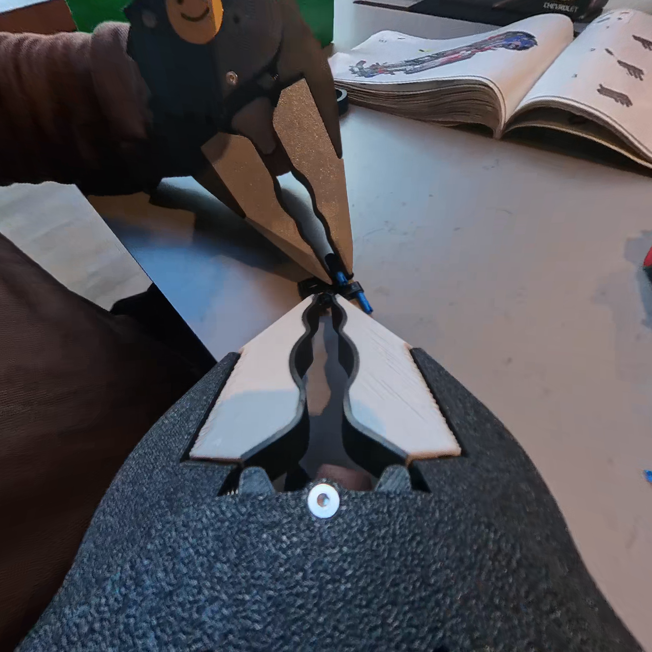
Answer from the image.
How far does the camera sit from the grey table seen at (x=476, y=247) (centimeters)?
19.5 cm
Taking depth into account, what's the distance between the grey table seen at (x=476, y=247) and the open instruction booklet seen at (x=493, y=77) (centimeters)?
17.1 cm
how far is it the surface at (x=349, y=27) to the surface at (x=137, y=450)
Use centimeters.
65.5 cm
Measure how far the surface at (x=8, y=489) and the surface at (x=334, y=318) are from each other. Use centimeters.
16.0 cm
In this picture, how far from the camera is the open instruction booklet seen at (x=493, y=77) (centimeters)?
23.9 cm
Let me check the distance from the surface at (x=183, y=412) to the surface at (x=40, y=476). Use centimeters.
12.0 cm
